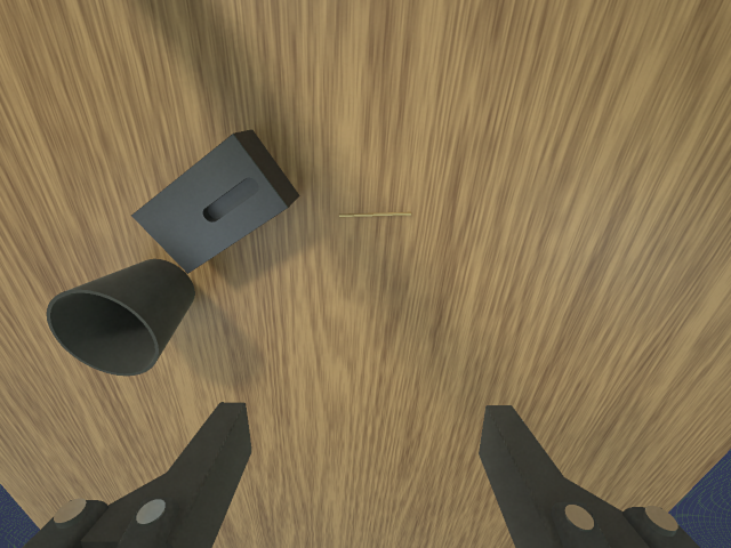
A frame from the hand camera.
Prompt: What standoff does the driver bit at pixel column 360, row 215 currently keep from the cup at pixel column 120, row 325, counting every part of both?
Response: Roughly 0.173 m.

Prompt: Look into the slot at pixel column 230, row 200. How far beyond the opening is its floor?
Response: Roughly 0.008 m.

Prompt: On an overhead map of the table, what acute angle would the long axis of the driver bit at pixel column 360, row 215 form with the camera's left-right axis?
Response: Roughly 3 degrees.

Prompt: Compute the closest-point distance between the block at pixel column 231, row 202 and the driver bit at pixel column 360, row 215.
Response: Roughly 0.038 m.

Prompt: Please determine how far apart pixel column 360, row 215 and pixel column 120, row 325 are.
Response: Roughly 0.263 m.

